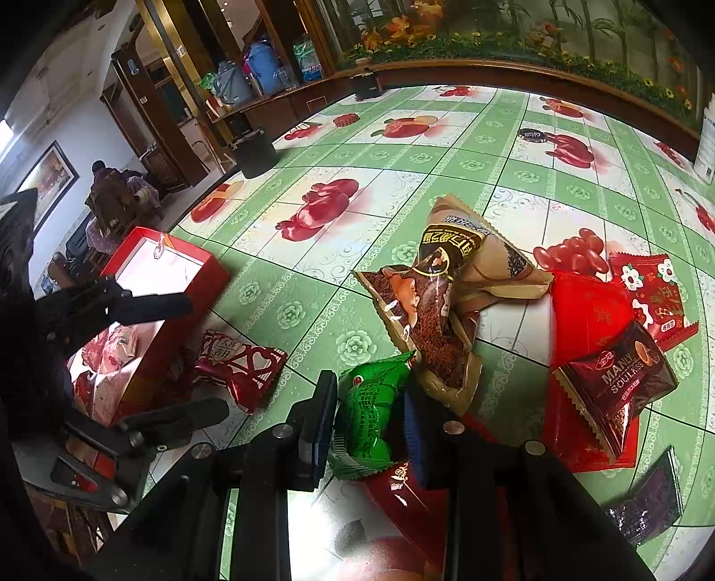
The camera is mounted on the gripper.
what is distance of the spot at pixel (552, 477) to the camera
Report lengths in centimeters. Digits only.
5.0

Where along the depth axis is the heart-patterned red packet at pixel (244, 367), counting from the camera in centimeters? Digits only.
14.1

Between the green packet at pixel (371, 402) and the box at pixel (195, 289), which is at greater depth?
box

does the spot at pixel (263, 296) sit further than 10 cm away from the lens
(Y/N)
Y.

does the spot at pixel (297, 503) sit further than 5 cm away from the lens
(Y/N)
Y.

